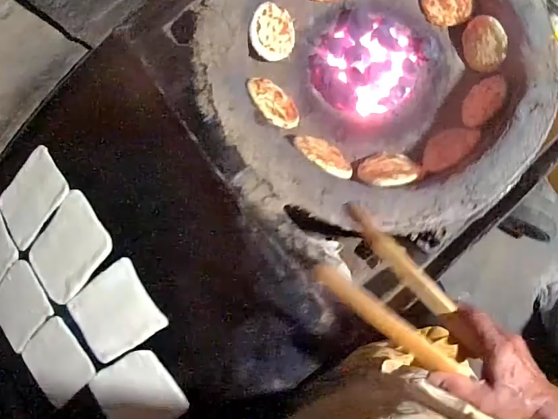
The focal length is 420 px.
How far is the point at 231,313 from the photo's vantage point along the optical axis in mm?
546

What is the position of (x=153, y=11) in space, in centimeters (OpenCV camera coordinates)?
(-21.9, -31.5, 60.5)

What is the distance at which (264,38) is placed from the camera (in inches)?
25.89

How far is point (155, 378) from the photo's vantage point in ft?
1.810

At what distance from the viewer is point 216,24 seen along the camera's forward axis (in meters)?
0.611

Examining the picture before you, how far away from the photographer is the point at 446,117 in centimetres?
66.7

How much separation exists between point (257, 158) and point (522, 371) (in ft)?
1.374

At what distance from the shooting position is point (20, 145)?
0.627m

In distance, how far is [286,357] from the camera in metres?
0.534

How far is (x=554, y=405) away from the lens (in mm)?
310

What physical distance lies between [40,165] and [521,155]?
29.52 inches

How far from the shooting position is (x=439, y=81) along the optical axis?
676 millimetres

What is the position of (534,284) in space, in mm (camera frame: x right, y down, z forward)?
(836, 266, 1178)

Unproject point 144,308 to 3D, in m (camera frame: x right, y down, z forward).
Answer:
(-0.194, 0.140, 0.558)

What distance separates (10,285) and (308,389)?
1.694 feet
